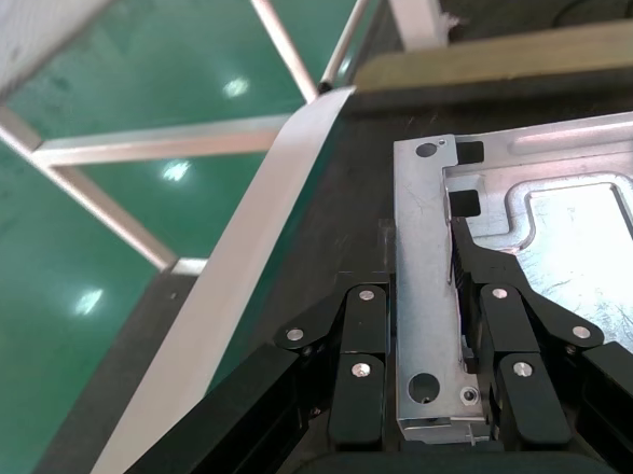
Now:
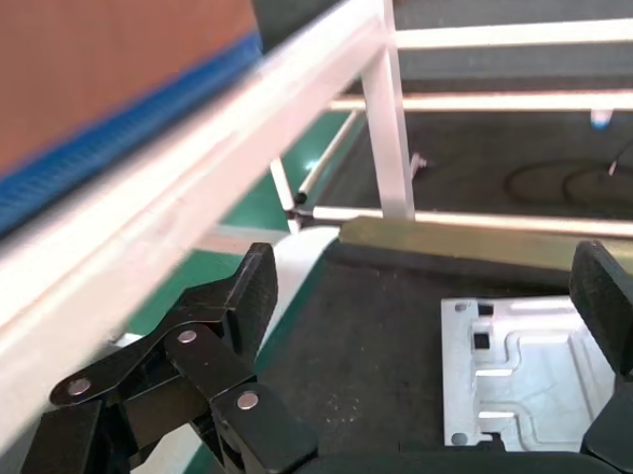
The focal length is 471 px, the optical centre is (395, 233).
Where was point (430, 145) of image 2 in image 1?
[461, 1]
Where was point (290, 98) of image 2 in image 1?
out of view
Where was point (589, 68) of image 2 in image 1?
out of view
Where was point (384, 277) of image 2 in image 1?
[419, 122]
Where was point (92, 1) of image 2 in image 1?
out of view
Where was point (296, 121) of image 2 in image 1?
out of view
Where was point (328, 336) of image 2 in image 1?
[356, 207]
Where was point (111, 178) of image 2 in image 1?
out of view
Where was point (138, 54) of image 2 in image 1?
out of view
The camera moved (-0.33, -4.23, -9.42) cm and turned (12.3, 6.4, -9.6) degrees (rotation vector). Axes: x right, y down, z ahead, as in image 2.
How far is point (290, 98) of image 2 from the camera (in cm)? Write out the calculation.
Same point in image 1: out of view, so can't triangulate
Depth ~ 27.3 cm
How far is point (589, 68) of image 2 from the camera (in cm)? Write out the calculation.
Same point in image 1: out of view, so can't triangulate
Depth ~ 80.9 cm
